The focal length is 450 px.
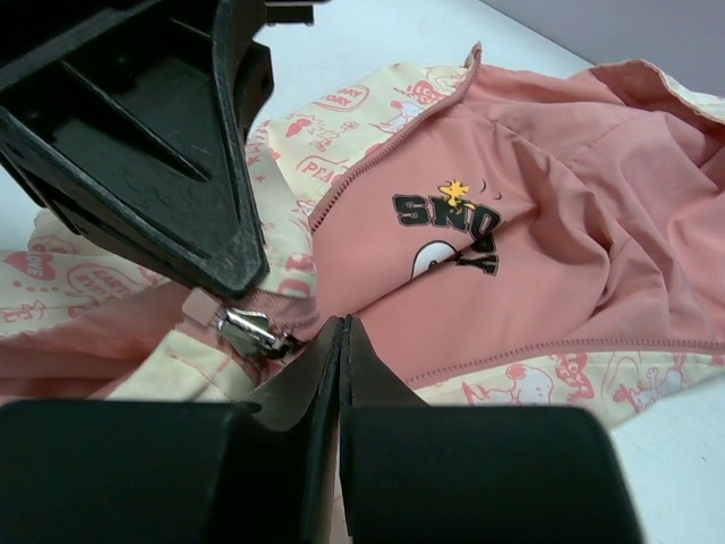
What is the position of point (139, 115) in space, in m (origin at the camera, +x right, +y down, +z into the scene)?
(-0.064, -0.047, 0.126)

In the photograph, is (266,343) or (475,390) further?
(475,390)

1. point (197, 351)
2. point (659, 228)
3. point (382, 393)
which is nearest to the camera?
point (382, 393)

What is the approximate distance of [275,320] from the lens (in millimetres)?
113

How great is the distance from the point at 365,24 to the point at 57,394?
518 millimetres

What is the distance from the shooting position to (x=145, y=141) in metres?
0.12

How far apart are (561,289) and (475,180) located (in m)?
0.11

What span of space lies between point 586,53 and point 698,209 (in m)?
0.28

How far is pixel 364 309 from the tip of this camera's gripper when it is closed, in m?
0.16

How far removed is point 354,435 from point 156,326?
21.8 centimetres

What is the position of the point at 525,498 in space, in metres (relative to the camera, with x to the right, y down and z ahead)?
(0.011, 0.015, 0.030)

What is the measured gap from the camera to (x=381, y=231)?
315mm

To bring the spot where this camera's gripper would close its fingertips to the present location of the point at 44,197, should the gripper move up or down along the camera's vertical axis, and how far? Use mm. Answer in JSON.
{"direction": "up", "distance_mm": 43}

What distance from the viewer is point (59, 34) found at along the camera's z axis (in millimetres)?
118

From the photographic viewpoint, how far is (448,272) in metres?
0.33

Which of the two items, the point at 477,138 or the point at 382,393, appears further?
the point at 477,138

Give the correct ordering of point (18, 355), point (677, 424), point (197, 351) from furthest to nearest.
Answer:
1. point (677, 424)
2. point (18, 355)
3. point (197, 351)

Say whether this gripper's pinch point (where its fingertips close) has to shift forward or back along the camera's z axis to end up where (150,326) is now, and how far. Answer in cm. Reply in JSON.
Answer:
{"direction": "forward", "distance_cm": 7.5}

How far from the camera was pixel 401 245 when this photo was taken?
1.031 ft

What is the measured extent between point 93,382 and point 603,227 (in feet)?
1.18

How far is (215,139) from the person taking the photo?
0.413ft

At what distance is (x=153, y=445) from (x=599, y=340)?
12.07 inches

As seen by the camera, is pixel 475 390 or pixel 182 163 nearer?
pixel 182 163

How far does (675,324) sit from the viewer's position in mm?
298

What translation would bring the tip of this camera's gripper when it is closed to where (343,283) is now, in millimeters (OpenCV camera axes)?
(-6, -13, 148)

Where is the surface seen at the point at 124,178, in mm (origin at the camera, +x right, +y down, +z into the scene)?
(-63, -27, 117)

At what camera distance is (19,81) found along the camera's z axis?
112mm
